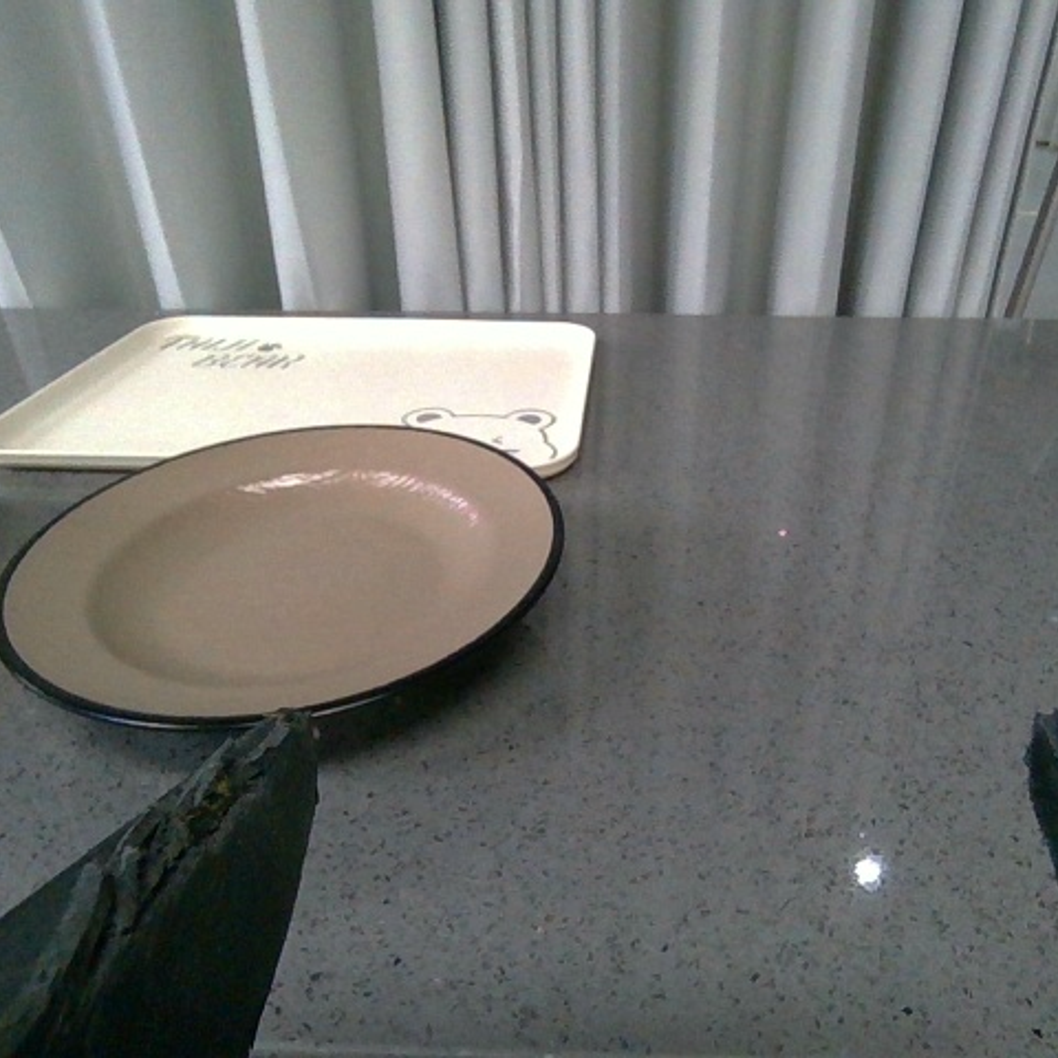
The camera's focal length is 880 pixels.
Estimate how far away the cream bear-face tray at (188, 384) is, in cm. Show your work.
True size ≈ 37.7 cm
Edge pixels: (39, 390), (585, 398)
Apparent size = √((585 - 39)² + (398 - 390)²) = 546 px
Distance = focal length × true size / apparent size = 880 × 37.7 / 546 = 60.8 cm
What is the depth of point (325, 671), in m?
0.34
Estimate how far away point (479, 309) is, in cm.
80.6
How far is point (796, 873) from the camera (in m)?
0.28
